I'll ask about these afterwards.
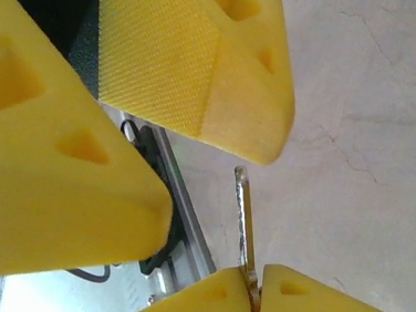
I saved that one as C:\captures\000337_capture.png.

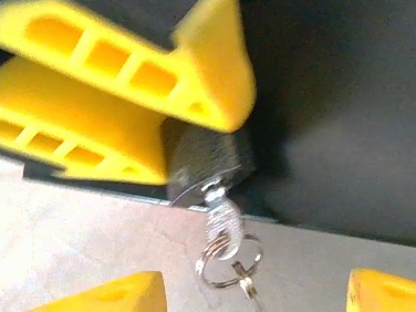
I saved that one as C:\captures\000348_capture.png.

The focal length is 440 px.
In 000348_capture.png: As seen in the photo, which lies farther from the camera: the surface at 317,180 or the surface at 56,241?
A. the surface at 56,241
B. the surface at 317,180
A.
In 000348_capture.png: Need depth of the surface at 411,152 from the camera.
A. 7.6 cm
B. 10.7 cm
B.
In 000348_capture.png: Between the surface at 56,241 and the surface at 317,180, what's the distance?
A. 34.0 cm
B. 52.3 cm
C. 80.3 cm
A.
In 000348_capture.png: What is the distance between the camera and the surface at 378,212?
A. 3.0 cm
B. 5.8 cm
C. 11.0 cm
C.
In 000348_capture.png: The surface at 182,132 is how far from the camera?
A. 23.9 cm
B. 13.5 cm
B.
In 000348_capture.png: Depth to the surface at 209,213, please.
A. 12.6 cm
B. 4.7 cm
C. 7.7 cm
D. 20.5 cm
A.
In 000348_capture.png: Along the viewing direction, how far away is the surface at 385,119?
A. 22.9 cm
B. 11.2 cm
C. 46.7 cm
B.
